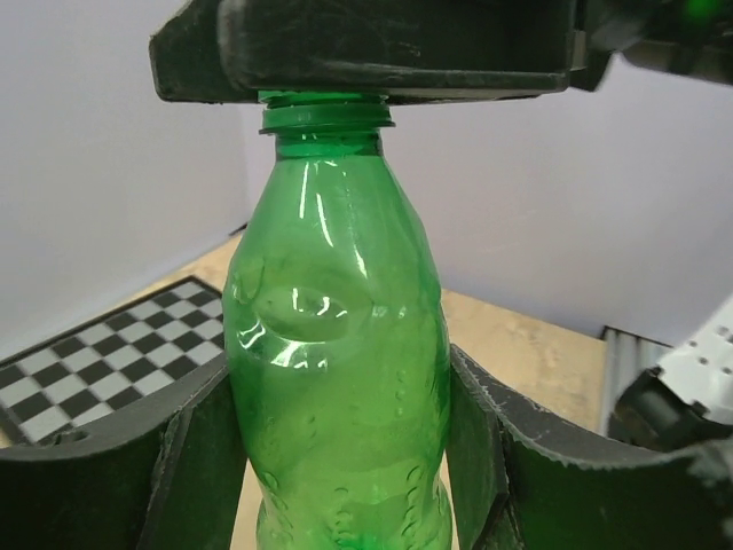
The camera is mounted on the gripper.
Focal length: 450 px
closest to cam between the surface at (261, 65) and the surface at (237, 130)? the surface at (261, 65)
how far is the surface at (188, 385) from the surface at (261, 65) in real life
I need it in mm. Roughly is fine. 70 mm
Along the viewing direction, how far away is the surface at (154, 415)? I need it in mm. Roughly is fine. 84 mm
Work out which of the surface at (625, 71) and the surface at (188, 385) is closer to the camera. the surface at (188, 385)
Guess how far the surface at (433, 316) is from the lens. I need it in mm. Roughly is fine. 109 mm
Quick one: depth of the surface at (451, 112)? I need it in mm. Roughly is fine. 677 mm
